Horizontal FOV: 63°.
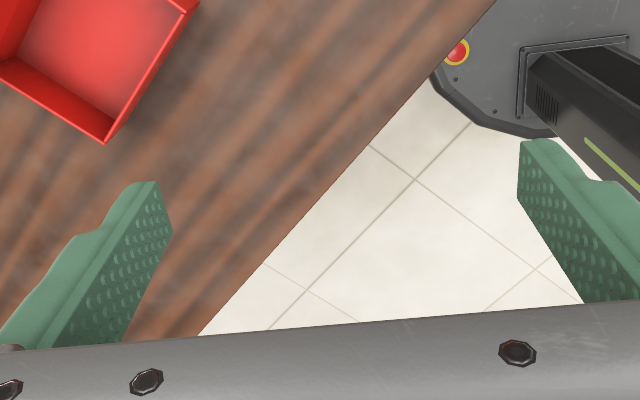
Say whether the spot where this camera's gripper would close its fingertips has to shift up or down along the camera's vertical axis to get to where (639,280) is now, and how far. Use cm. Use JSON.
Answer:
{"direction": "down", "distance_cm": 1.8}

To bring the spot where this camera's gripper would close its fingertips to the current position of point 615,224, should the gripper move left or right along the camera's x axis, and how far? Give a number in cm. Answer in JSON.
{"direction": "right", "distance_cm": 5.8}

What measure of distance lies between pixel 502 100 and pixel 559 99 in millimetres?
172

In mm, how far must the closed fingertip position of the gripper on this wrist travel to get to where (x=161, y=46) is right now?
266

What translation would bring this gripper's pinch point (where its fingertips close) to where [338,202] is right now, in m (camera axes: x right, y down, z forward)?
(0.042, 0.010, 1.176)

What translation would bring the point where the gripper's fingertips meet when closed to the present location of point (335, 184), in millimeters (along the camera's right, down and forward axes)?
(34, -36, 1150)

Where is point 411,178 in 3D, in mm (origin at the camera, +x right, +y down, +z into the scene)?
(230, -54, 1303)

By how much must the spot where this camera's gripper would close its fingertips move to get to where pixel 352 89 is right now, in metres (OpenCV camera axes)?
(0.022, -0.089, 0.271)

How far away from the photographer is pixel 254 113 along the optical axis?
1.464ft

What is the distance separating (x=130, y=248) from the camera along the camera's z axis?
13.9 centimetres

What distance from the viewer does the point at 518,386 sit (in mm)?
64

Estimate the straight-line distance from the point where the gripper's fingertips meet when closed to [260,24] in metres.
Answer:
0.286

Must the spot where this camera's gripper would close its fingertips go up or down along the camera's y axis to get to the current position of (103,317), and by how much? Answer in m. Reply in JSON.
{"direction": "down", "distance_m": 0.031}

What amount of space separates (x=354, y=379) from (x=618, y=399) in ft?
0.102

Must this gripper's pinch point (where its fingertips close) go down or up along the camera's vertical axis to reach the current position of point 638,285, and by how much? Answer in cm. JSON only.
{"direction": "down", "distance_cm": 1.9}

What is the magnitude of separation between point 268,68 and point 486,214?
1.050 metres

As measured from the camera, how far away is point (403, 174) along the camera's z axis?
1298mm

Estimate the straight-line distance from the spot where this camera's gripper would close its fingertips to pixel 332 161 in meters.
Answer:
0.305

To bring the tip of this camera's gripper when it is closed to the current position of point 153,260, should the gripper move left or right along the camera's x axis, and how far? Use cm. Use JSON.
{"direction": "left", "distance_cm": 5.4}

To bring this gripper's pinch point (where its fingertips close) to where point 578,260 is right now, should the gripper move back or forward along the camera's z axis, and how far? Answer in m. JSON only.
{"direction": "back", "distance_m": 0.043}
